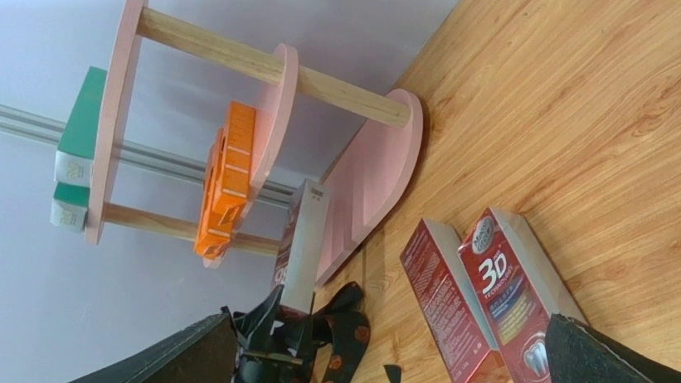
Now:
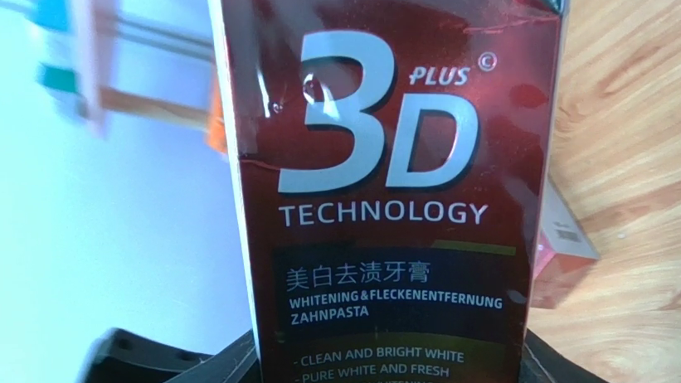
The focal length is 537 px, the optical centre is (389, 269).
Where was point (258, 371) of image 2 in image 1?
on the gripper
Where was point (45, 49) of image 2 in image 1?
[64, 170]
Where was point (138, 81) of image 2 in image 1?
[130, 196]
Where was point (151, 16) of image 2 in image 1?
[147, 142]
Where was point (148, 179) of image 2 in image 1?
[133, 282]
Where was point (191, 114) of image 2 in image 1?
[178, 225]
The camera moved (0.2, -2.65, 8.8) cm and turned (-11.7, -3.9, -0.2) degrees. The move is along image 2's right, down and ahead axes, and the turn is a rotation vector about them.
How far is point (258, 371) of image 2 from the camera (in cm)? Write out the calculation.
Match in image 1: it moves with the camera, so can't triangulate
Depth by eye ≈ 10.9 cm
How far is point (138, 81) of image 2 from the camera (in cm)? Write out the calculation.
Match in image 1: (130, 196)
Lens distortion: small
Without the rotation = (130, 196) rotated by (11.7, 3.9, 0.2) degrees = (163, 83)
Disparity in x = 163 - 138 = 25 px
Pixels from centre = 163 - 389 = -226 px
Depth = (focal length · move right - pixels from centre · move ahead) / disparity = (537 · 0.2 - (-226) · 8.8) / 25 = (107.4 - (-1988.8)) / 25 = 2096.2 / 25 = 83.8 cm
